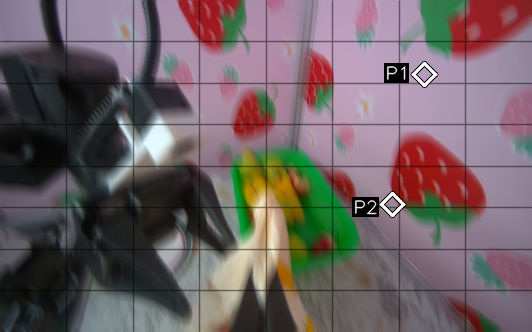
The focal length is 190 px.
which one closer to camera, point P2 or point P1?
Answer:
Point P1.
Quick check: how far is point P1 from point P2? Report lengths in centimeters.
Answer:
29.7 cm.
